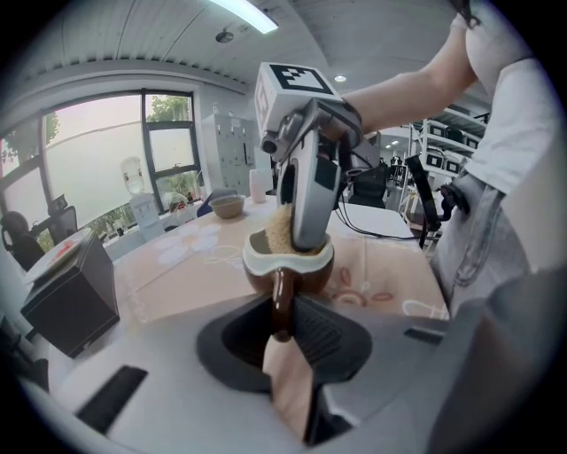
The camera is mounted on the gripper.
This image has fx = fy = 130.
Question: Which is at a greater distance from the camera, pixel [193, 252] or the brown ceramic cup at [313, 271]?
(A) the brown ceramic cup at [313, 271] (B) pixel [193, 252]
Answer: (B) pixel [193, 252]

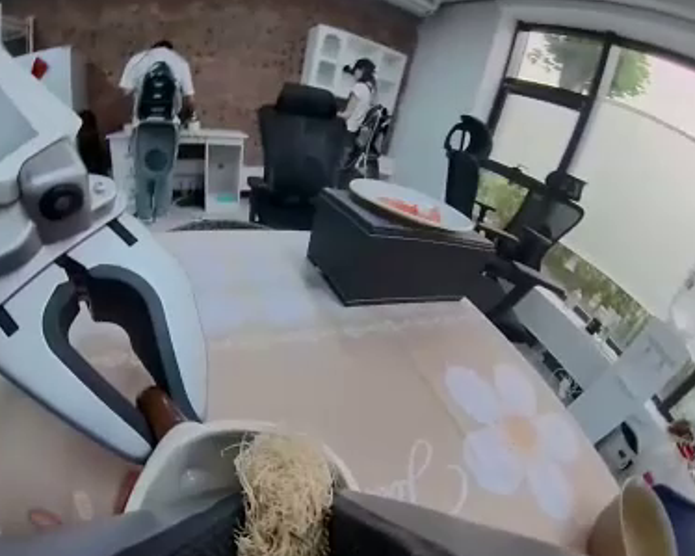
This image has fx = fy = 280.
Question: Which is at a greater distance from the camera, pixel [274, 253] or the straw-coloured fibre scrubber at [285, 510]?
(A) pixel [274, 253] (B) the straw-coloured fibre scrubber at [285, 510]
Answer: (A) pixel [274, 253]

